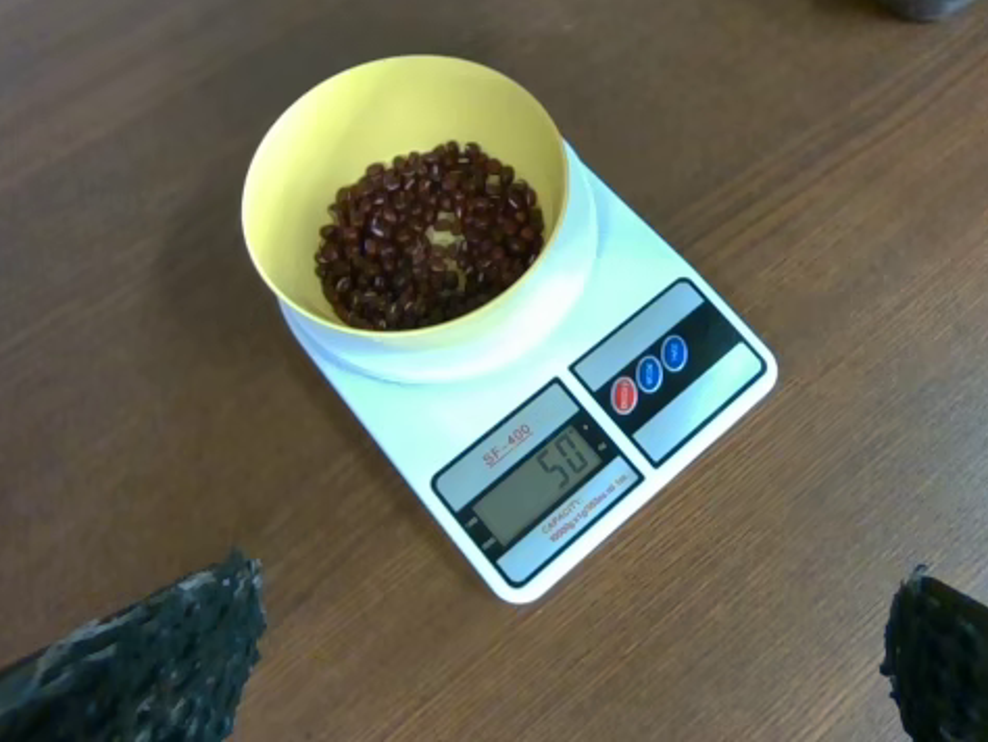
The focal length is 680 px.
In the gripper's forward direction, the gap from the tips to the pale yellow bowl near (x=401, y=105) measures 9.0 inches.
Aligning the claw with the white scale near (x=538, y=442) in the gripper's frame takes 0.7 inches left and 3.0 inches down.
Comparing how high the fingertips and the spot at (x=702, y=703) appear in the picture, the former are higher.
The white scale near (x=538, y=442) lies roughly 7.2 inches from the fingertips.
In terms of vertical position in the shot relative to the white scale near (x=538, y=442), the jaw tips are further down.
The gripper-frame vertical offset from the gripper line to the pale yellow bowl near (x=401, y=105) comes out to 1.8 inches up.
